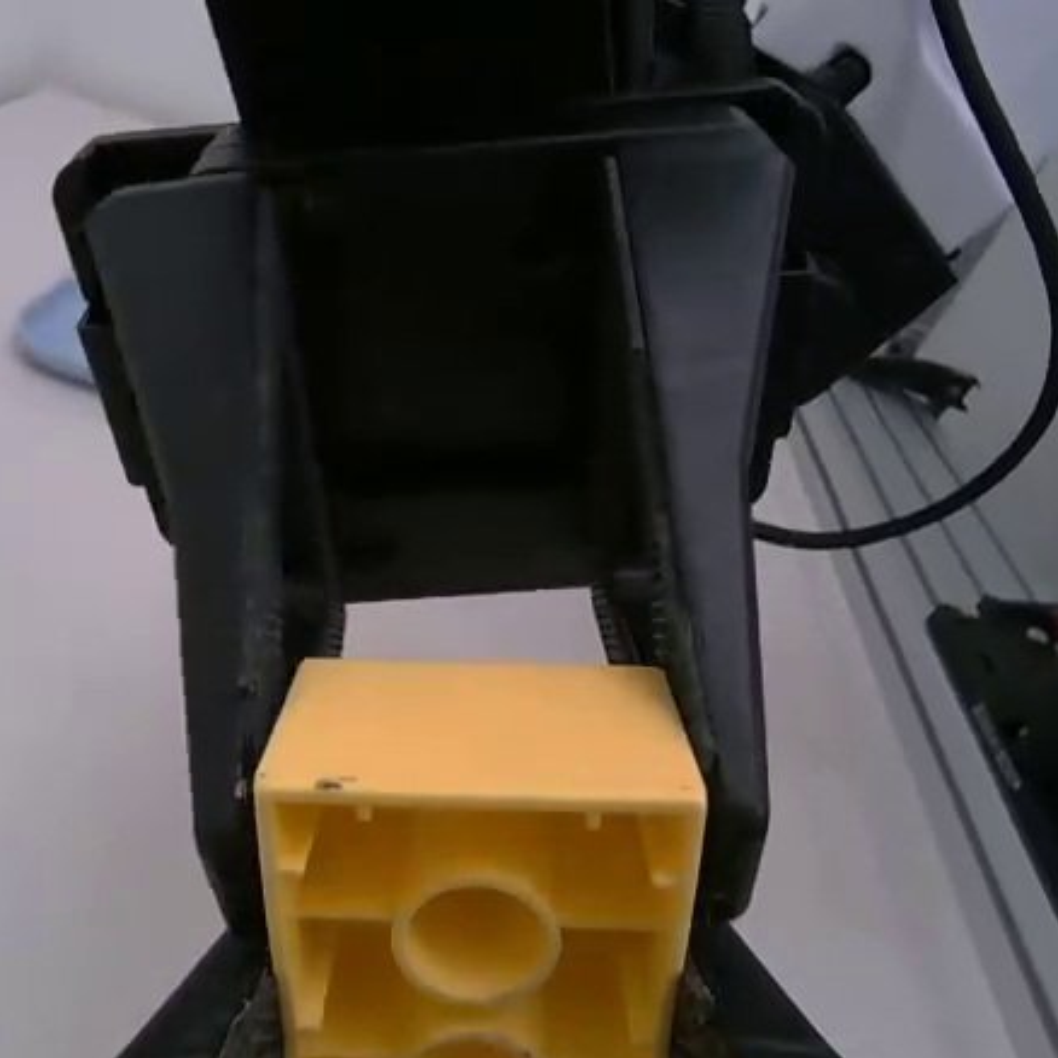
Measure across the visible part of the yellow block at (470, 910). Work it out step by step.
Real size ≈ 3.2 cm
Endpoints: (266, 910), (692, 910)
Size in the image = 692 − 266 = 426 px
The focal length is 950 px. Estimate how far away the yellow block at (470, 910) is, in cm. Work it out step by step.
Distance from the camera = focal length × real size ÷ size in the image = 950 × 3.2 ÷ 426 = 7.1 cm
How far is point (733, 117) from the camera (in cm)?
10.9
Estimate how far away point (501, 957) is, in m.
0.077
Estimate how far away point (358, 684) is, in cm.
7.9
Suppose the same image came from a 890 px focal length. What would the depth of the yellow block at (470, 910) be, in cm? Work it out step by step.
Distance from the camera = focal length × real size ÷ size in the image = 890 × 3.2 ÷ 426 = 6.7 cm
